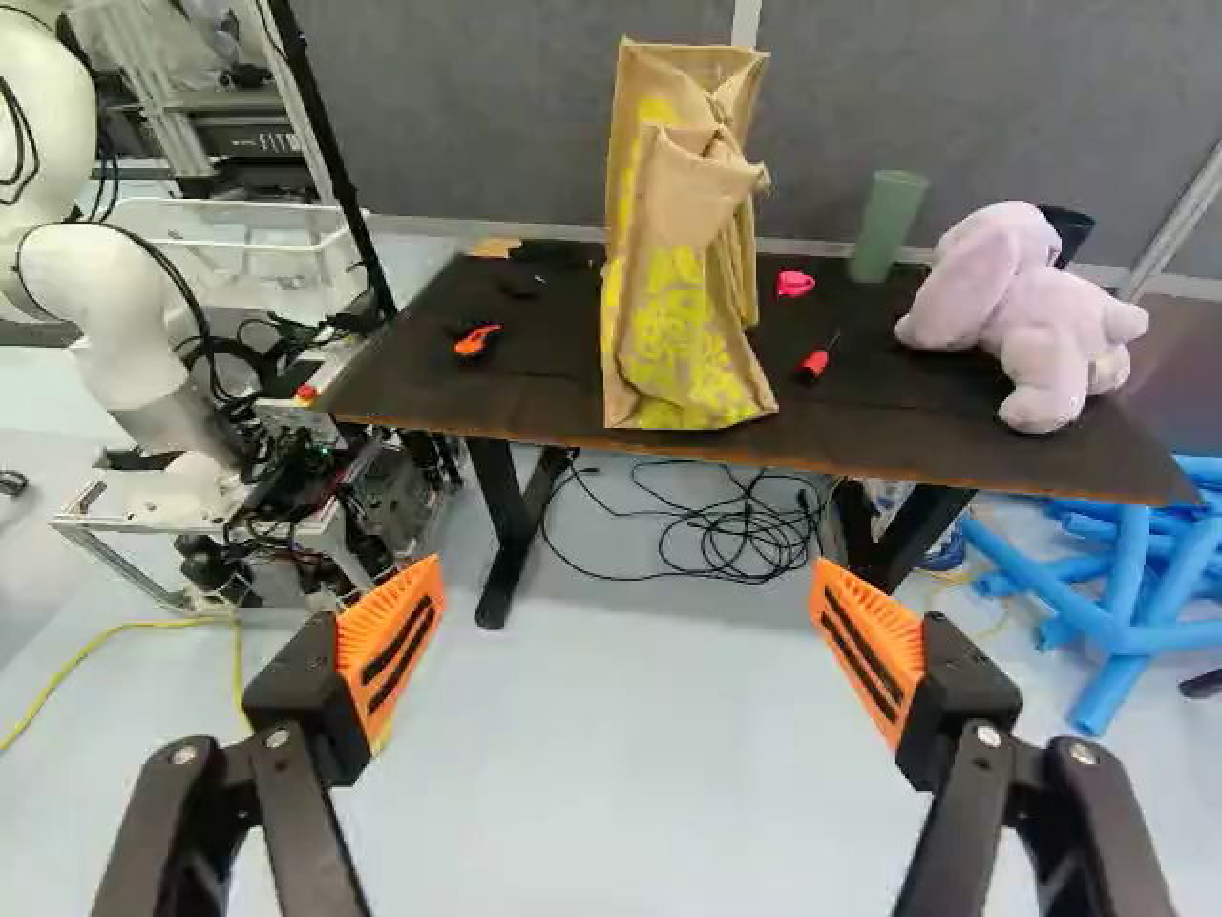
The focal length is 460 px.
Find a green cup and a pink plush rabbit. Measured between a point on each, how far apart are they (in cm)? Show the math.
Green cup: at (888, 224), depth ≈ 81.9 cm
Pink plush rabbit: at (1024, 318), depth ≈ 56.0 cm
Offset across the image ≈ 26.1 cm
Depth offset = 81.9 − 56.0 = 25.9 cm
Total distance = √(offset across the image² + depth offset²) = √(26.1² + 25.9²) = 36.8 cm
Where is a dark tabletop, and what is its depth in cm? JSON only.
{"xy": [468, 390], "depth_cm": 61.2}
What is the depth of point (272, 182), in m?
2.788
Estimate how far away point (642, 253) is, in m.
0.404
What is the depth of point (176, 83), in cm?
244.3
